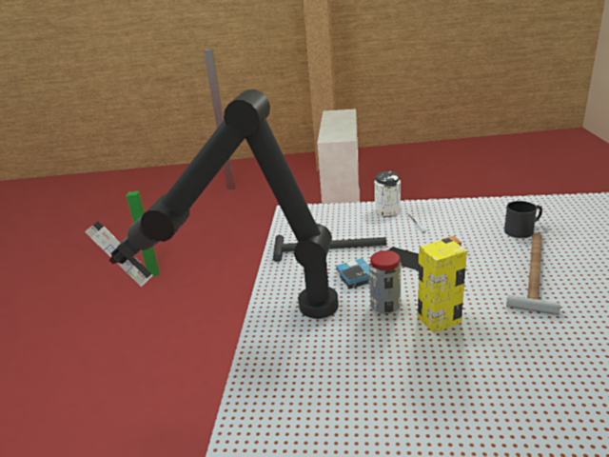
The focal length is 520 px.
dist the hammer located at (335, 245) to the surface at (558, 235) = 2.0 feet
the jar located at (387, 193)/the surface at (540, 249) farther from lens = the jar located at (387, 193)
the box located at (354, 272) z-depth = 4.3 feet
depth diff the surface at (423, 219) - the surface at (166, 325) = -3.8 feet
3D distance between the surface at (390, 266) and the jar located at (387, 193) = 1.6 feet
